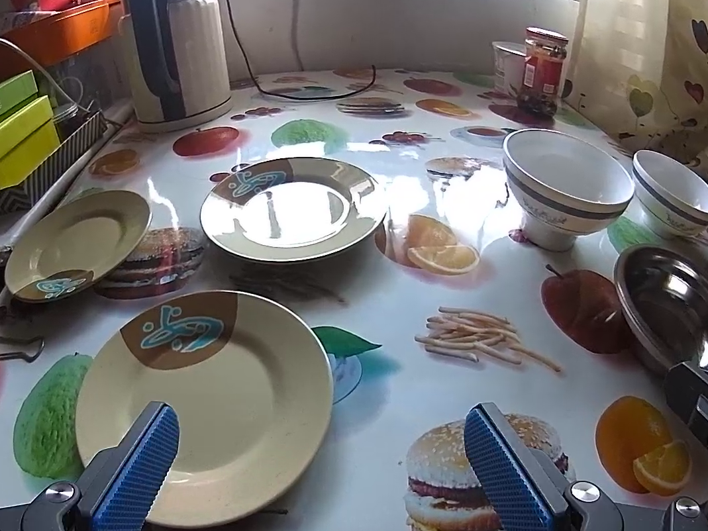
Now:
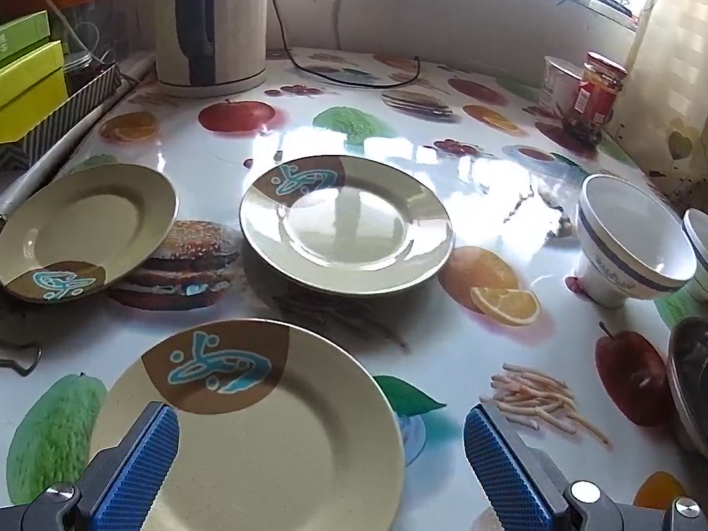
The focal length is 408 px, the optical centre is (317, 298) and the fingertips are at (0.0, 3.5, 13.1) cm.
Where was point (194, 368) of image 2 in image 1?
[161, 334]
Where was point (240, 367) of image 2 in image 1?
[198, 329]
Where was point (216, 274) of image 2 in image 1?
[184, 265]
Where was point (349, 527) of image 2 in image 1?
[286, 446]
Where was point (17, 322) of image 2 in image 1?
[26, 325]
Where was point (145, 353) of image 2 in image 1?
[122, 327]
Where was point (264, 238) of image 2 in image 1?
[221, 231]
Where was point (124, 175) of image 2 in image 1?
[109, 200]
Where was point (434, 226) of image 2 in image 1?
[368, 201]
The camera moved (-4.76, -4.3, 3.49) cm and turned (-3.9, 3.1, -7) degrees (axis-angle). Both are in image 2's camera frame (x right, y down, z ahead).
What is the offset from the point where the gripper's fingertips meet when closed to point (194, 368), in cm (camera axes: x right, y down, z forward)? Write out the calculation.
In image 1: (161, 334)
Lens distortion: small
Without the rotation = (161, 334) rotated by (3.9, -3.1, 7) degrees = (134, 286)
Disparity in y = 286 - 368 = -82 px
Pixels from centre = 286 - 298 = -12 px
Depth = (focal length * move down - pixels from centre * move ahead) / disparity = (408 * (-4.3) - (-12) * 3.49) / (-82) = (-1754.4 - (-41.88)) / (-82) = -1712.52 / (-82) = 20.9 cm
Right of the camera ≈ -6.6 cm
Down from the camera ≈ 3.7 cm
From the fingertips = (right, down, depth) - fingertips = (-6.6, 3.7, 20.9) - (0.0, 3.5, 13.1) = (-6.6, 0.2, 7.8) cm
Would the fingertips close on that exact spot? no
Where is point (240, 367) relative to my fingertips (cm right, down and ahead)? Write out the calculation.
In image 1: (198, 329)
Lens distortion: small
Without the rotation = (198, 329) rotated by (3.9, -3.1, 7) degrees = (173, 285)
Disparity in y = 285 - 367 = -82 px
Pixels from centre = 285 - 298 = -13 px
Depth = (focal length * move down - pixels from centre * move ahead) / disparity = (408 * (-4.3) - (-13) * 3.49) / (-82) = (-1754.4 - (-45.37)) / (-82) = -1709.03 / (-82) = 20.8 cm
Right of the camera = (x - centre x) * depth / focal length = (240 - 317) * 20.8 / 408 = -3.9 cm
Down from the camera = (y - centre y) * depth / focal length = (367 - 298) * 20.8 / 408 = 3.5 cm
From the fingertips = (right, down, depth) - fingertips = (-3.9, 3.5, 20.8) - (0.0, 3.5, 13.1) = (-3.9, 0.0, 7.7) cm
Would the fingertips close on that exact spot? no
